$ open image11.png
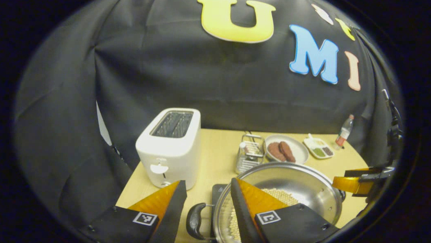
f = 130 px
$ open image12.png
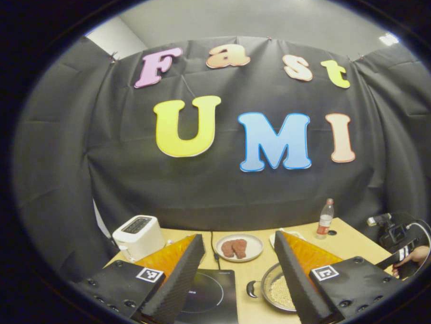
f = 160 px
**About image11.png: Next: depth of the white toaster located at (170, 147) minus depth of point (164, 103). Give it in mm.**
-302 millimetres.

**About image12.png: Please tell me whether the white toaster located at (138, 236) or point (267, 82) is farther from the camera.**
Point (267, 82).

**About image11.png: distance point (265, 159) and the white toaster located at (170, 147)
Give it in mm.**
367 millimetres.

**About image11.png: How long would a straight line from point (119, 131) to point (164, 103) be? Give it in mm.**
372 millimetres.

